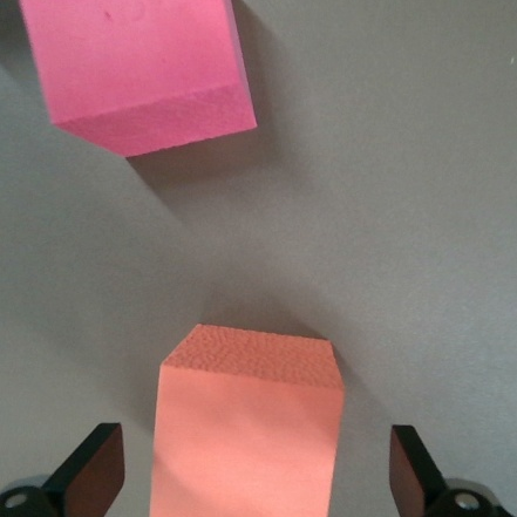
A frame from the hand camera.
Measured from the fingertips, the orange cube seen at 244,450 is 2 centimeters away.
